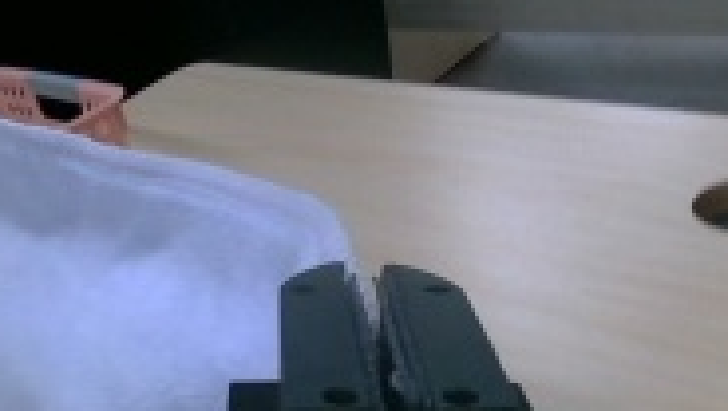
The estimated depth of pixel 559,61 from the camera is 2170 millimetres.
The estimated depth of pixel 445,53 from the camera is 2230 millimetres.
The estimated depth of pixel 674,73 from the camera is 1960 millimetres.
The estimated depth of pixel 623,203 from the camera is 463 millimetres.
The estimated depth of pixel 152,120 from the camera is 738 millimetres.
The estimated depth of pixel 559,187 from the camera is 489 millimetres.
